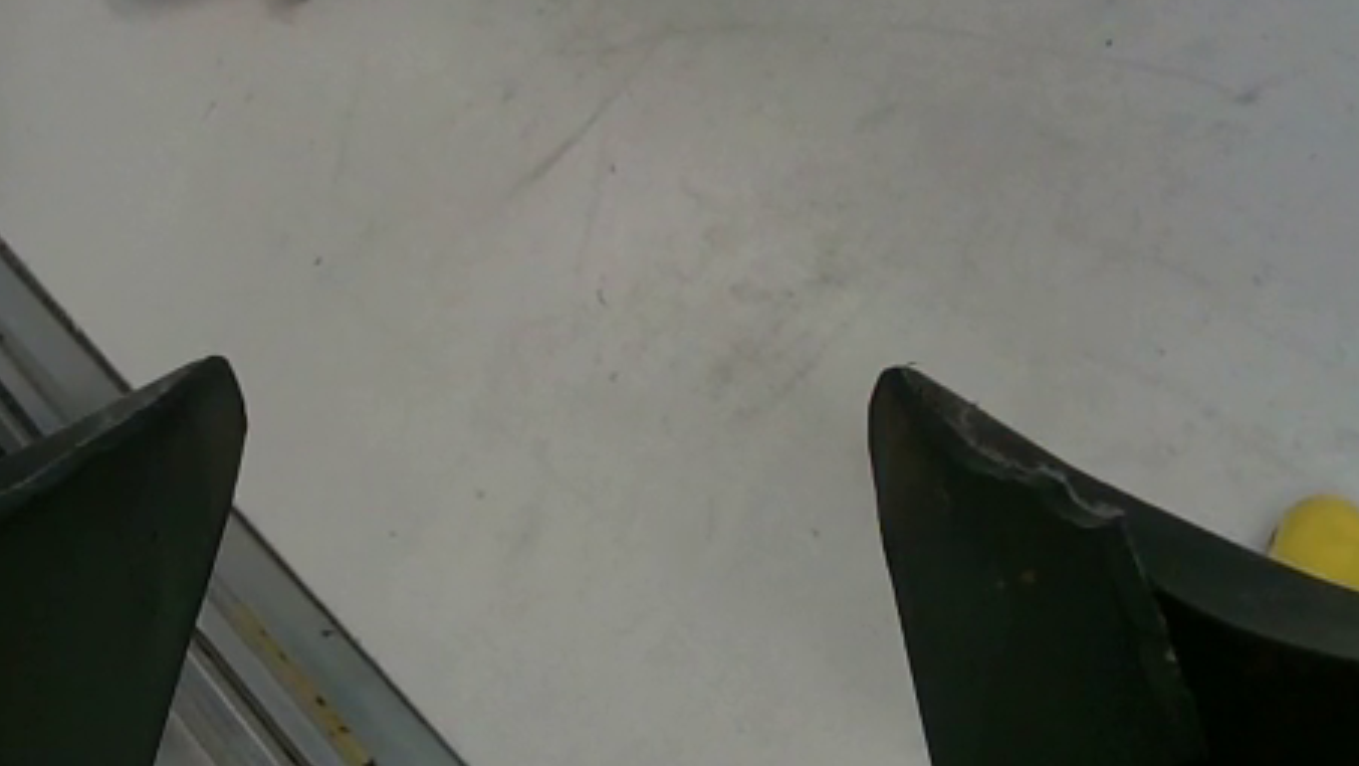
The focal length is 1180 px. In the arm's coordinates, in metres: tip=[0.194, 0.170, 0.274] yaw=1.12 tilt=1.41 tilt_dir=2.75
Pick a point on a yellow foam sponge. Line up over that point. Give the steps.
Yellow foam sponge: at (1330, 541)
Where the gripper would land: (872, 700)
Error right in the image ≈ 0.131 m
Error up in the image ≈ 0.031 m
Image right, in the arm's axes = (cos(yaw), sin(yaw)) = (cos(1.12), sin(1.12)) = (0.436, 0.900)
Image up, in the arm's axes = (-sin(yaw), cos(yaw)) = (-0.900, 0.436)
Move = error right × image right + error up × image up = 0.131 × (0.436, 0.900) + 0.031 × (-0.900, 0.436) = (0.029, 0.131) m
New position = tip + move = (0.194, 0.170) + (0.029, 0.131) = (0.223, 0.301) m
Length of the move = √(0.029² + 0.131²) = 0.134 m
Lined up already (within 0.02 m)? 0.134 ≥ 0.02, so no
